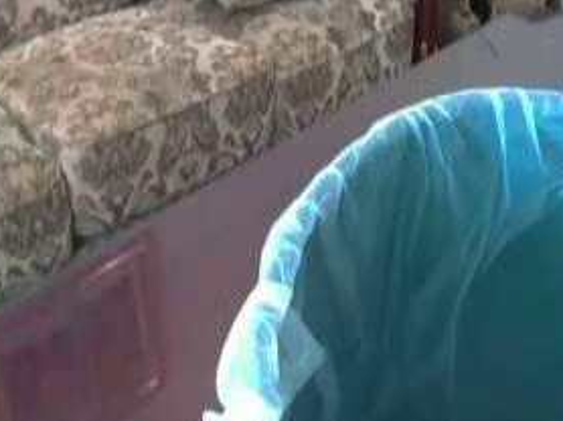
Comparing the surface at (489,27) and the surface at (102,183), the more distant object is the surface at (489,27).
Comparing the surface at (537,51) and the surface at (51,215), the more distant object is the surface at (537,51).
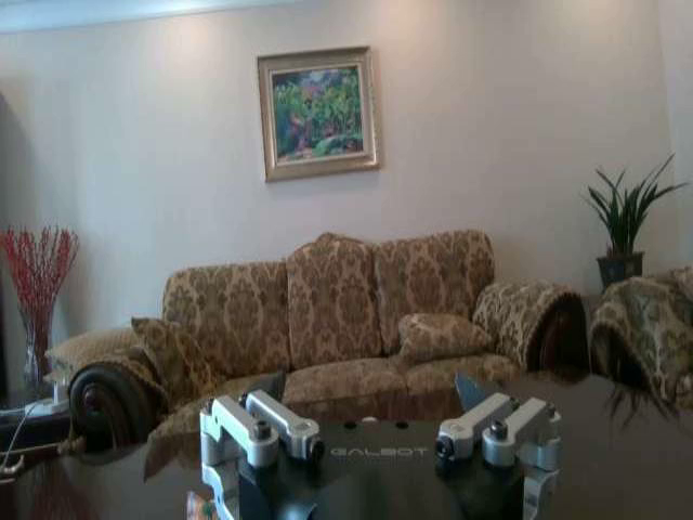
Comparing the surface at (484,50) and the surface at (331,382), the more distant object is the surface at (484,50).
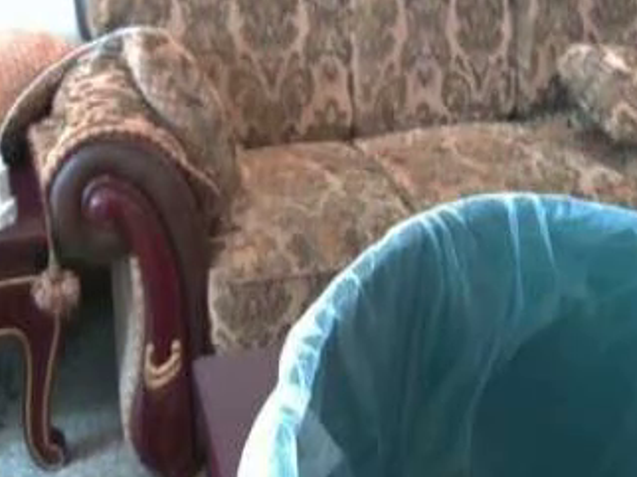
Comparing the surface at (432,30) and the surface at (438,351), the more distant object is the surface at (432,30).
